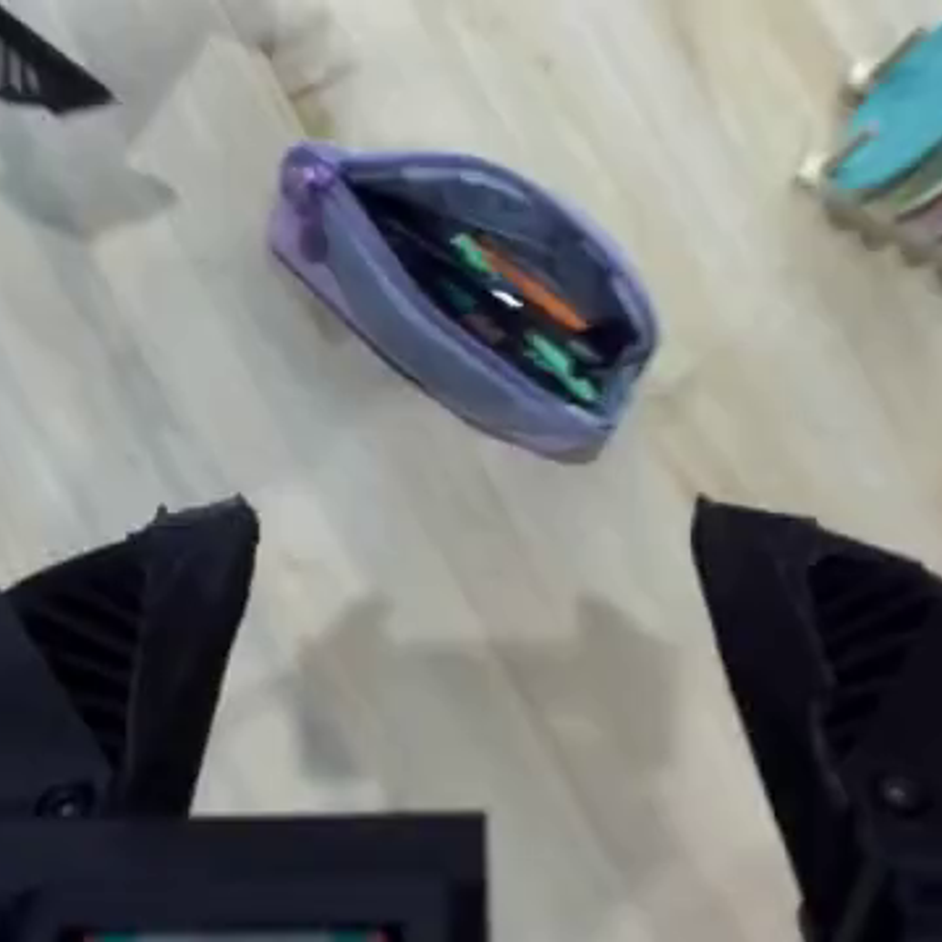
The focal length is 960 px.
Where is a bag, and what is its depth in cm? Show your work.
Position in the image: (474, 278)
Endpoints: (288, 153), (633, 395)
Apparent size = √((633 - 288)² + (395 - 153)²) = 421 px
True size ≈ 21.4 cm
Distance = focal length · true size / apparent size = 960 · 21.4 / 421 = 48.8 cm
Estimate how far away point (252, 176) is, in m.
0.542
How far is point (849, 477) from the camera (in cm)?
55.3
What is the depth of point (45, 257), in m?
0.525
